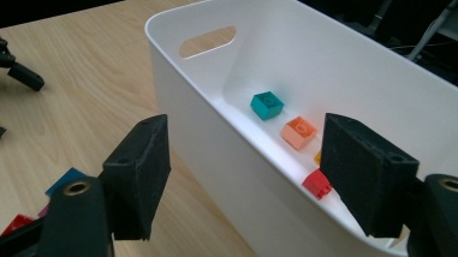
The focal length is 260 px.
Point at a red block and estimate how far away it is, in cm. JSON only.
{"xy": [316, 183], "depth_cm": 26.9}
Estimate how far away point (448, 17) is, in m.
1.541
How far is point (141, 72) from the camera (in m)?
0.404
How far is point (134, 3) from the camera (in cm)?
55.2
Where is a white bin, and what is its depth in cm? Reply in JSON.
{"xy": [295, 55], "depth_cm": 32.1}
